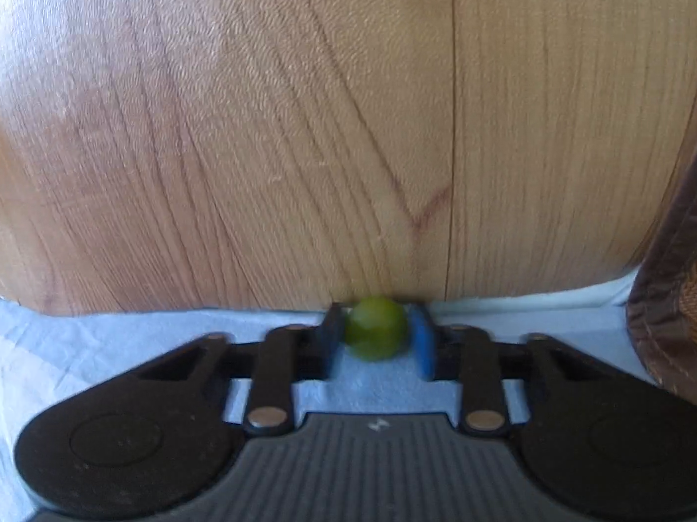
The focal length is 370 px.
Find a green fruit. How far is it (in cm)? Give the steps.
Pixel: (377, 329)
Edges: (376, 297), (376, 360)
Size in the image = 360 - 297 = 63 px
Actual size ~ 2.5 cm
Distance = focal length * actual size / size in the image = 370 * 2.5 / 63 = 14.7 cm
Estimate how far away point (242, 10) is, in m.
0.096
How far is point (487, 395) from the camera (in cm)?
6.3
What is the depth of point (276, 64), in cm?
10.8
